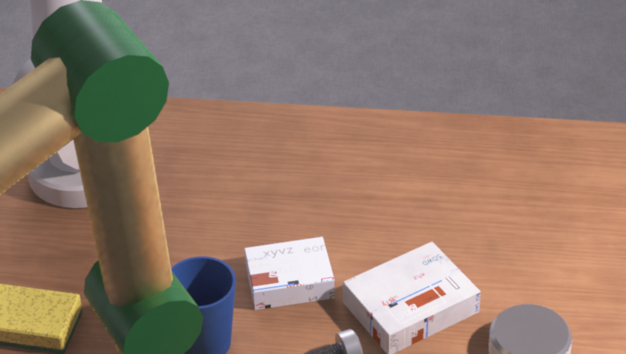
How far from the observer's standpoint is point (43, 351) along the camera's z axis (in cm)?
150.0

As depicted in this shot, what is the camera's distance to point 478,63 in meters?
3.120

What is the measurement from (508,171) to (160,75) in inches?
27.52

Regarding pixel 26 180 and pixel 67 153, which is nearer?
pixel 67 153

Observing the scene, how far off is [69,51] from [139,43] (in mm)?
55

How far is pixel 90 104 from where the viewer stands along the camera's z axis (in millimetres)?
1080

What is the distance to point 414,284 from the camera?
1.514 metres

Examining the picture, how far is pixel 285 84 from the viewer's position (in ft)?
10.111

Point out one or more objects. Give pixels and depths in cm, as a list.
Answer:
- cup [207, 290]: 148.9 cm

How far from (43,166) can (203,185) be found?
0.630 feet

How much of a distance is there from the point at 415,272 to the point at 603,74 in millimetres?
1674

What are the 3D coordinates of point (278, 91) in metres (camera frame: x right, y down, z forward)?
(-0.075, -0.186, 3.063)

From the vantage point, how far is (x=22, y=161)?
1067 mm

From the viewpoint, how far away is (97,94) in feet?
3.535

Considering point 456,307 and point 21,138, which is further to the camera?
point 456,307

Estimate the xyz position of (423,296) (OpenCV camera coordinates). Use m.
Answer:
(0.118, 0.128, 1.500)

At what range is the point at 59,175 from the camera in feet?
5.441

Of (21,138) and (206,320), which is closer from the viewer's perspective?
(21,138)
